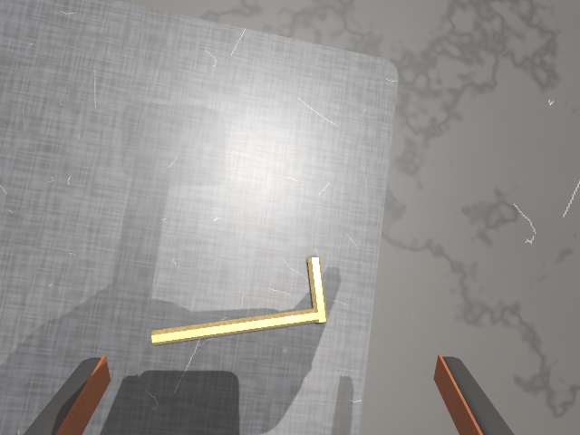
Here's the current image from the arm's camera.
I want to know how far the hex key at pixel (255, 321) is from the camera. Roughly is fine. Write numbers in words. Answer: seventeen centimetres
Length of the straight line joining the hex key at pixel (255, 321) and the spot at (408, 14)? Roughly is fine. Write numbers in words. Answer: seventeen centimetres
Is the spot at (408, 14) further back in the scene than the spot at (285, 423)? Write 1 for yes and 0 for no. Answer: 1
